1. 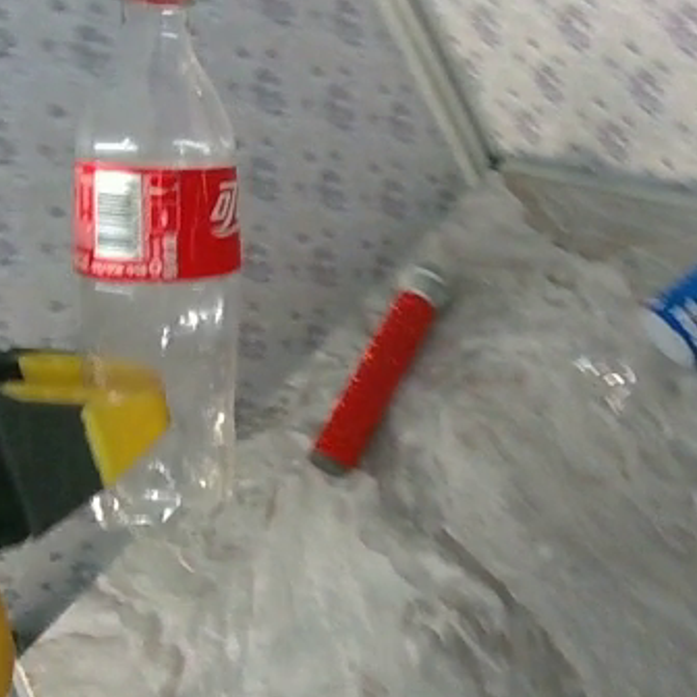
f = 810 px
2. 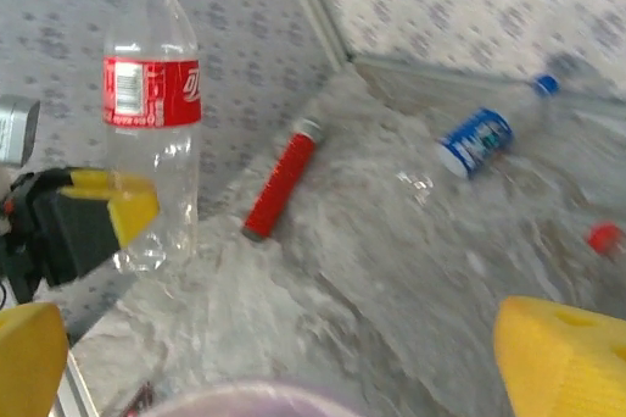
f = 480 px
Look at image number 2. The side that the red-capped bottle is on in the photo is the left.
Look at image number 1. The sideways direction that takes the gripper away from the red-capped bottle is right.
